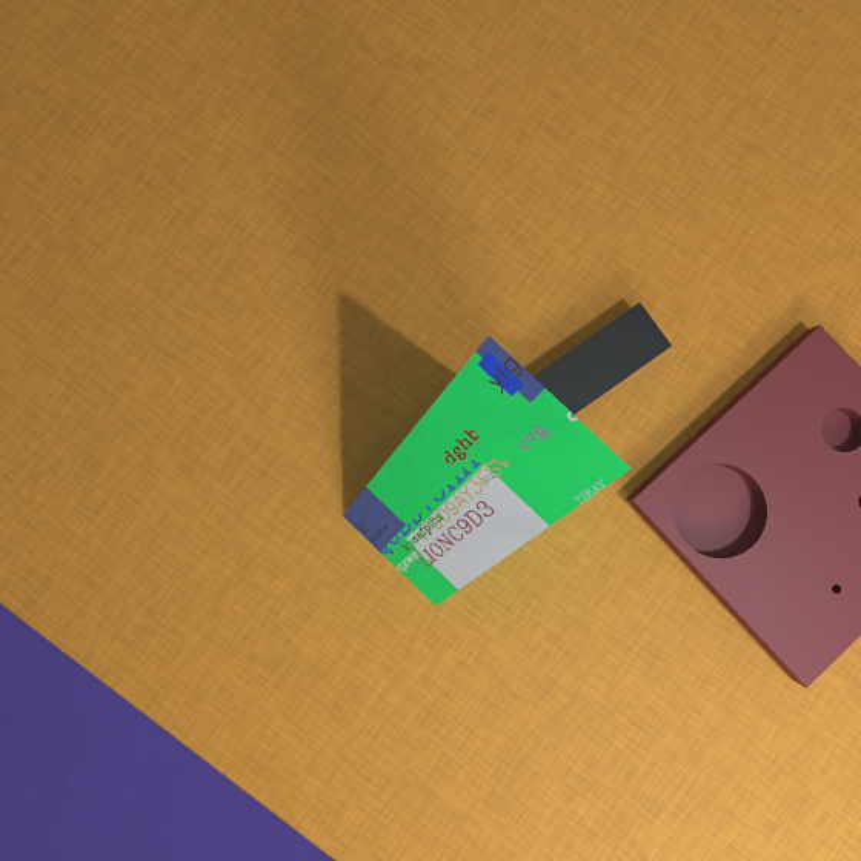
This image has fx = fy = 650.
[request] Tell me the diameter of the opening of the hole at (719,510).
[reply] Approximately 0.05 m.
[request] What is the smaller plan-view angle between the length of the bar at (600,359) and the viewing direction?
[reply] Approximately 56°.
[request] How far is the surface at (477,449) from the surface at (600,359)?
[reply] Approximately 0.11 m.
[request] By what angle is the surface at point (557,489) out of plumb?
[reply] Approximately 39°.
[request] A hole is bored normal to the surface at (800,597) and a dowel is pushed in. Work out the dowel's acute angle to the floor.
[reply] Approximately 90°.
